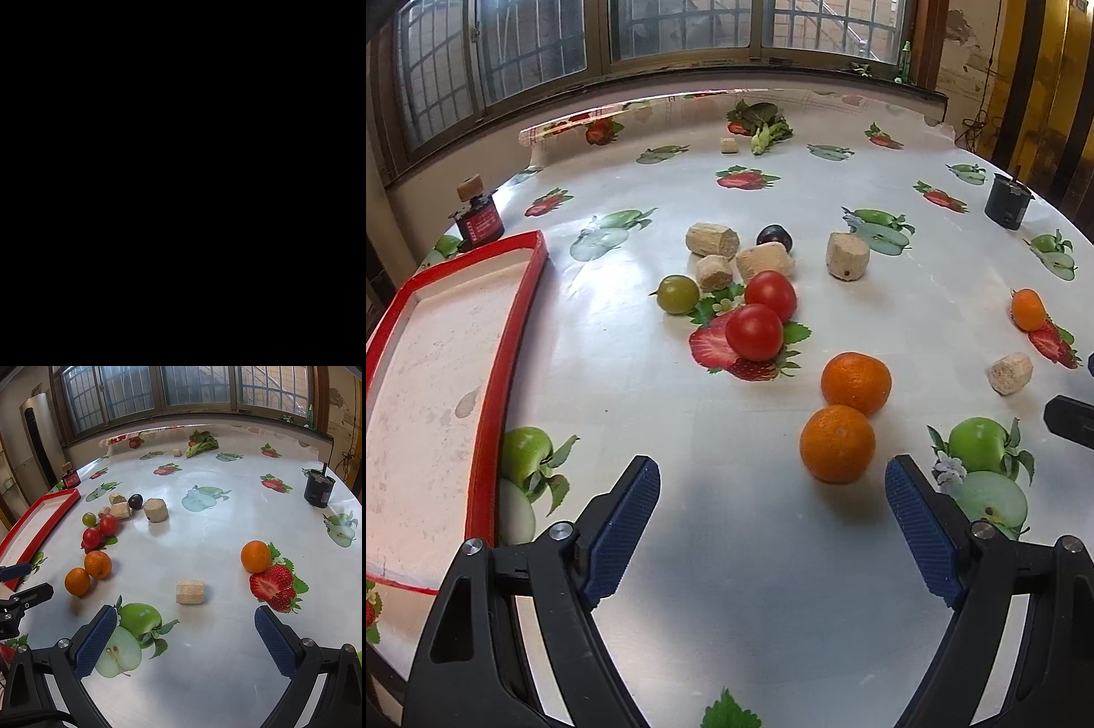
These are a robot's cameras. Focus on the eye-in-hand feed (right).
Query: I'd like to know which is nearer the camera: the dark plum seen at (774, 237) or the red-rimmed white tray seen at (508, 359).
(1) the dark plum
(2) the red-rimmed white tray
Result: (2)
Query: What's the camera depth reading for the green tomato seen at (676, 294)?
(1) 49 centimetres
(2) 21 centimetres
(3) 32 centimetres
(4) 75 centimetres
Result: (2)
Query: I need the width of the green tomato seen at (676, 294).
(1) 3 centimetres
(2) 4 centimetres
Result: (1)
